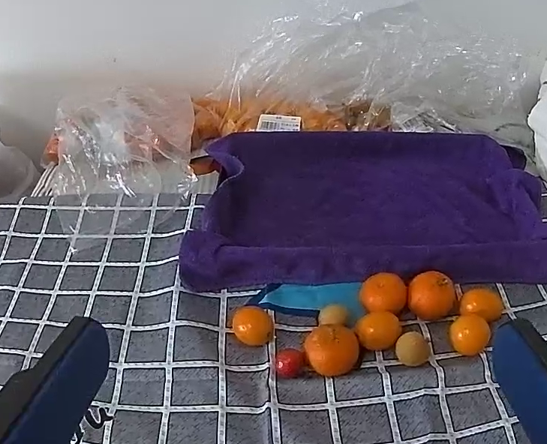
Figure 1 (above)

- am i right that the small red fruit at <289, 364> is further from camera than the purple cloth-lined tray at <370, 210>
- No
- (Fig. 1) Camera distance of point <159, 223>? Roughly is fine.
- Around 48 cm
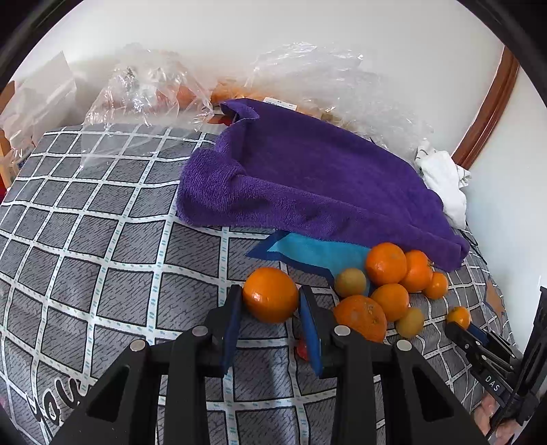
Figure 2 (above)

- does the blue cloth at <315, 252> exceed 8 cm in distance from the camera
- Yes
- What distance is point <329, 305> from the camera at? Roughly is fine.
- Around 14 cm
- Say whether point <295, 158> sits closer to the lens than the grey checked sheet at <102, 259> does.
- No
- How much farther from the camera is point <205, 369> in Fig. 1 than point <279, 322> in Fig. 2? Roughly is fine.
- 23 cm
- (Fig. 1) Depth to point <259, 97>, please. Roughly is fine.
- Around 60 cm
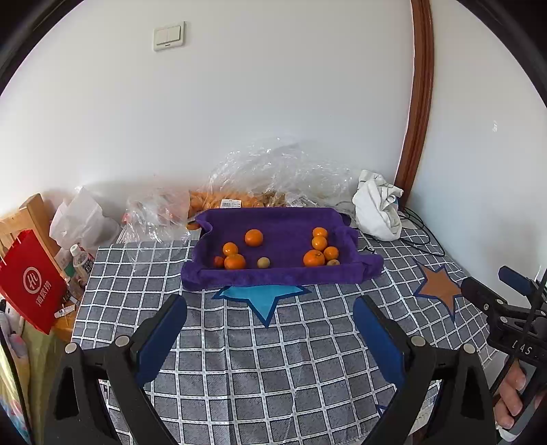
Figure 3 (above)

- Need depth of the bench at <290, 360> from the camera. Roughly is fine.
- Around 28 cm
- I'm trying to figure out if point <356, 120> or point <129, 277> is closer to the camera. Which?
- Point <129, 277>
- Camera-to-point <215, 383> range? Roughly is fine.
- Around 24 cm
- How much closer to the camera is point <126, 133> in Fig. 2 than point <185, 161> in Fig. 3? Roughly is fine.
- 38 cm
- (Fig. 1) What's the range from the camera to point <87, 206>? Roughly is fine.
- Around 49 cm
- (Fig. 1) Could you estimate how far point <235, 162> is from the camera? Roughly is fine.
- Around 49 cm
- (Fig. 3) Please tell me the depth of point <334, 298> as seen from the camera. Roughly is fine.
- Around 36 cm
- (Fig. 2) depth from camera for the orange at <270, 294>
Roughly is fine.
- Around 10 cm
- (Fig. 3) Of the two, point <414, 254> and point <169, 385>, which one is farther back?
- Point <414, 254>
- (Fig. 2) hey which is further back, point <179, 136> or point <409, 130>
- Point <409, 130>
